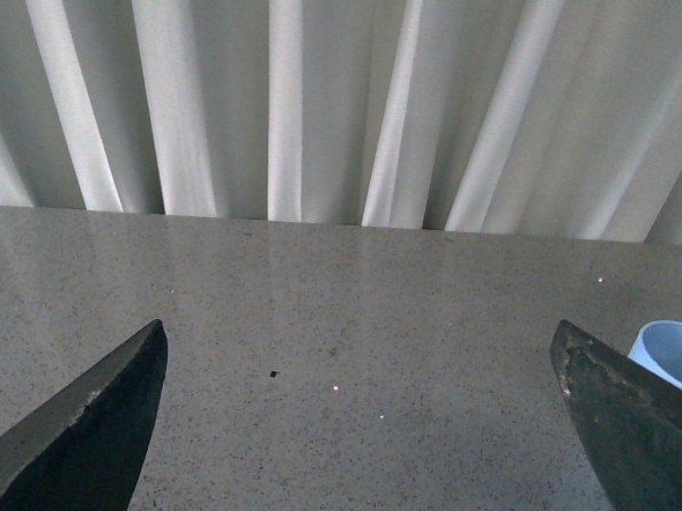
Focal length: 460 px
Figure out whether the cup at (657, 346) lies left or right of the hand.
right
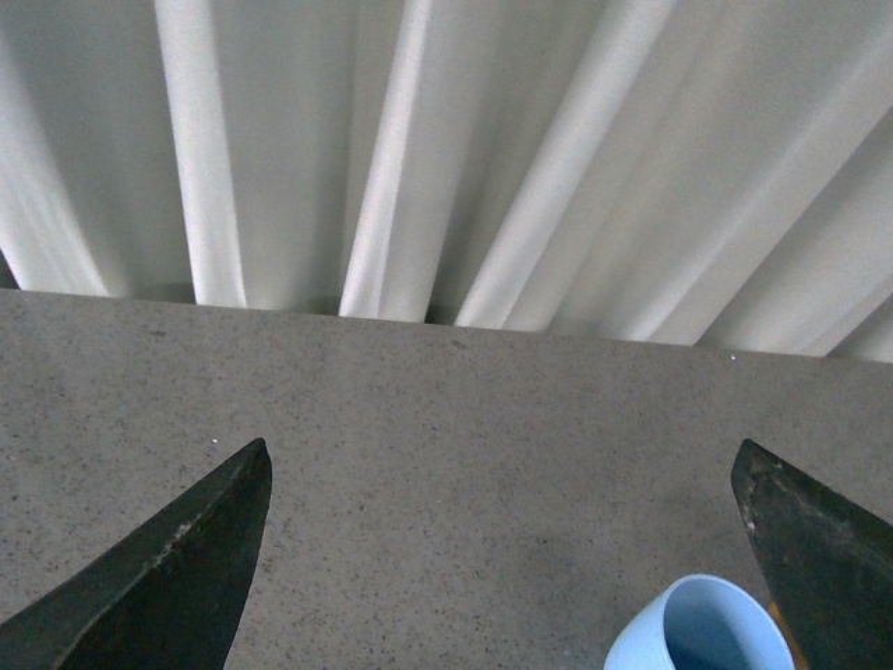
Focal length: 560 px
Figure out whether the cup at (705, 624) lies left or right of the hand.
right
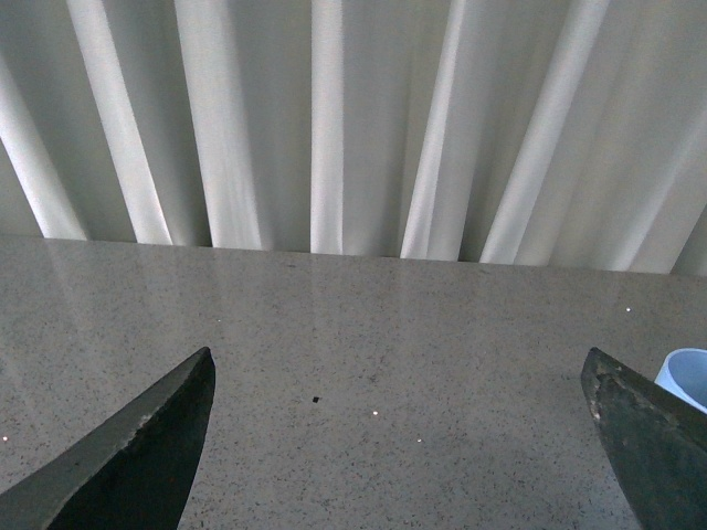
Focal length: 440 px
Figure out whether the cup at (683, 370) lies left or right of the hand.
right
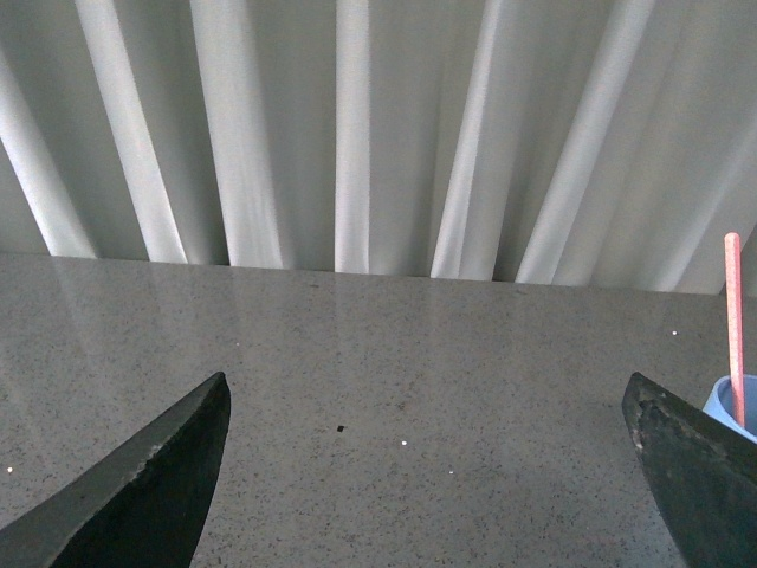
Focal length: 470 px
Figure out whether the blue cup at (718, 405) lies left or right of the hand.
right
